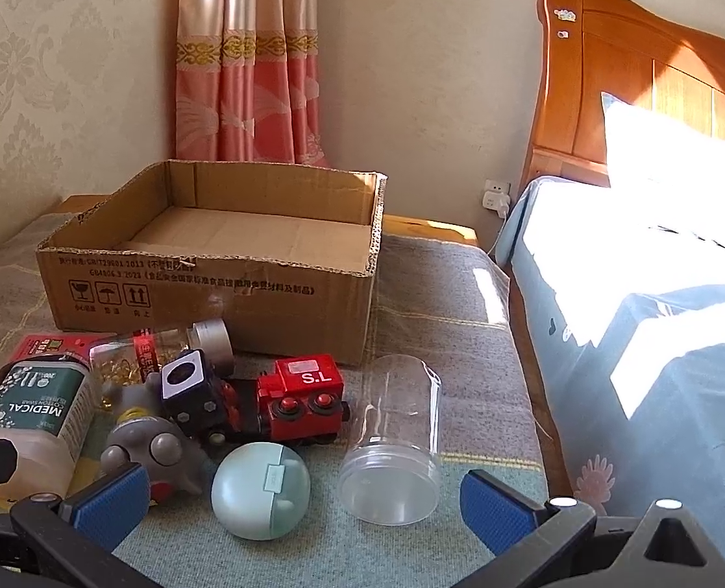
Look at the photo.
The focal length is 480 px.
camera depth of point x=478, y=493	0.4 feet
point x=57, y=103 depth (from camera)	1.8 feet
estimated depth of point x=371, y=97	4.7 feet
point x=311, y=153 distance from lens	4.3 feet
point x=463, y=88 camera distance	4.6 feet
farther one between point x=58, y=233 and point x=320, y=26	point x=320, y=26
